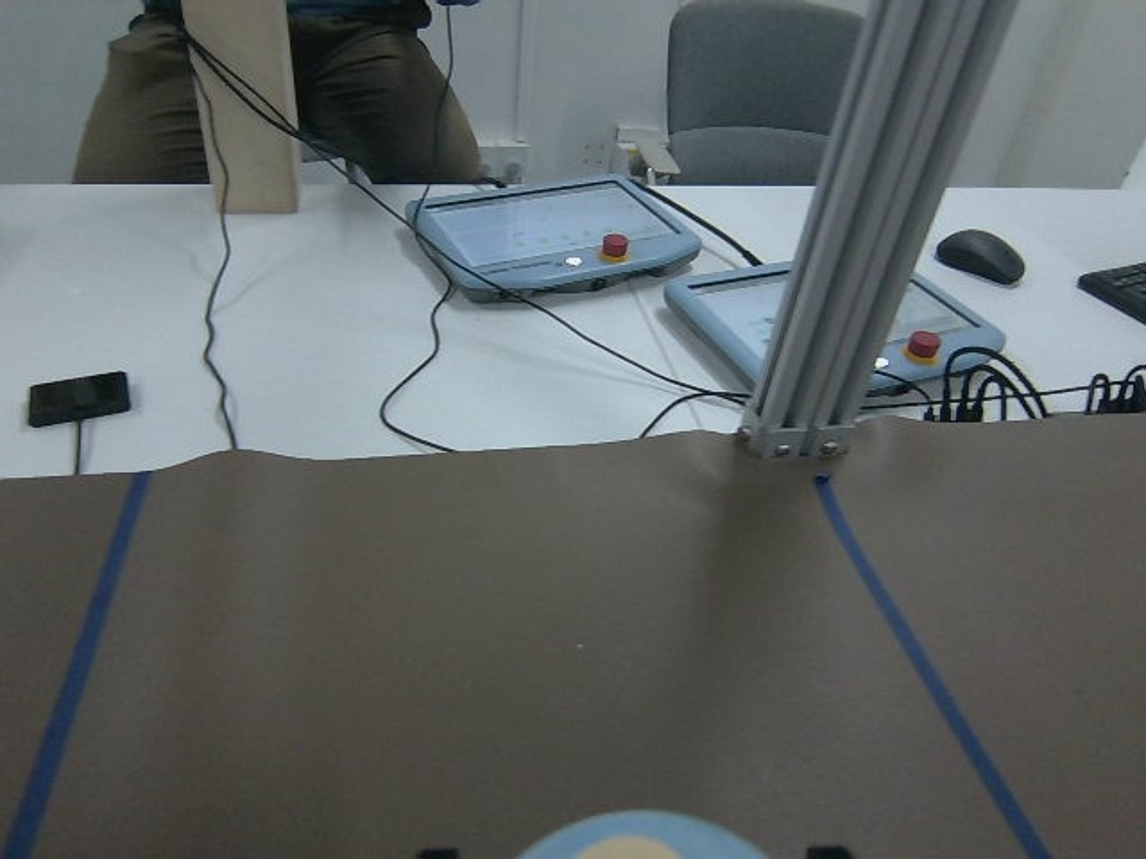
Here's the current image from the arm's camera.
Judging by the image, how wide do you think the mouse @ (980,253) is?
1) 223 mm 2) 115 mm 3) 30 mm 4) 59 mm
4

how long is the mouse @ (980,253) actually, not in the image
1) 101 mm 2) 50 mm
1

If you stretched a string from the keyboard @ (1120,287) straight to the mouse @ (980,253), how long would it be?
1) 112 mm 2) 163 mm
2

